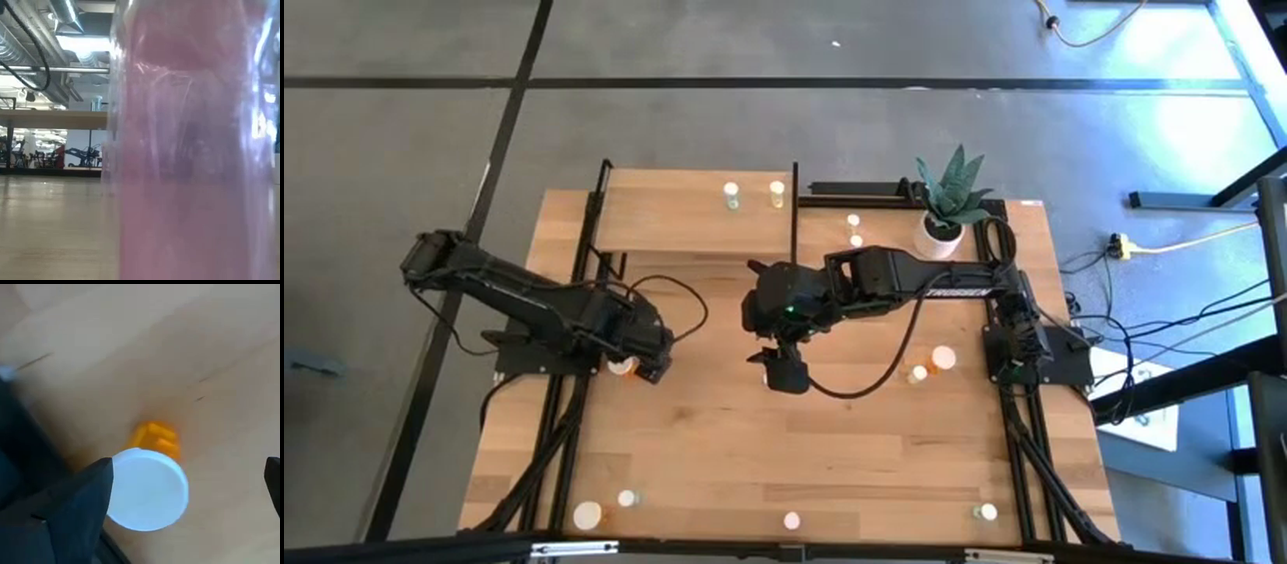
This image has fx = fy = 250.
Q1. depth of the surface at (x=16, y=328)
Tell me briefly.
A1. The depth at the surface at (x=16, y=328) is 177 mm.

Q2. How far away from the viewer does the white cap near (x=145, y=490) sit? Use a full sentence.
A2. The distance between the camera and the white cap near (x=145, y=490) comes out to 127 mm.

Q3. How far from the camera would you say the surface at (x=271, y=324) is? Use a full sentence.
A3. From the lens, the surface at (x=271, y=324) is about 151 mm away.

